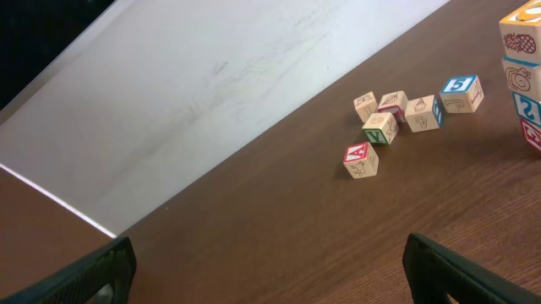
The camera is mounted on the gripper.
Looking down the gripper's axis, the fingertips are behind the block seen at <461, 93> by 8.9 inches.
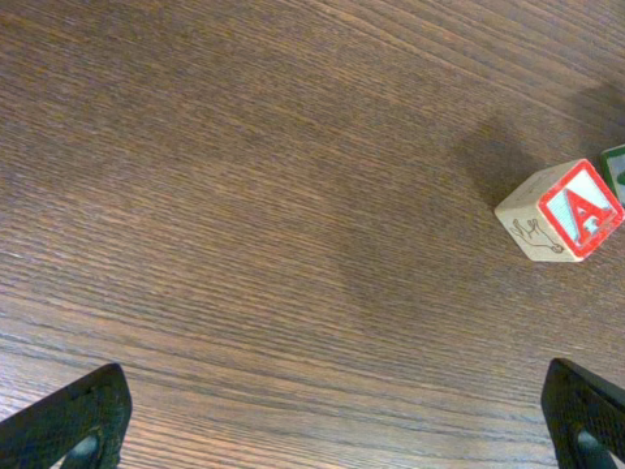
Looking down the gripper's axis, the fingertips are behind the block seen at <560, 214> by 3.0 inches.
